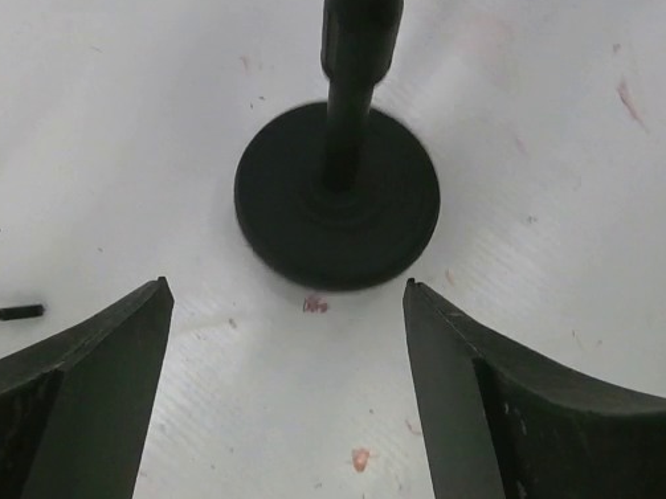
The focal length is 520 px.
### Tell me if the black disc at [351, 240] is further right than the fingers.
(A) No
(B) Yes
B

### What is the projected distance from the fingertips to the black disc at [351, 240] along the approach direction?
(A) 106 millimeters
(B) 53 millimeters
A

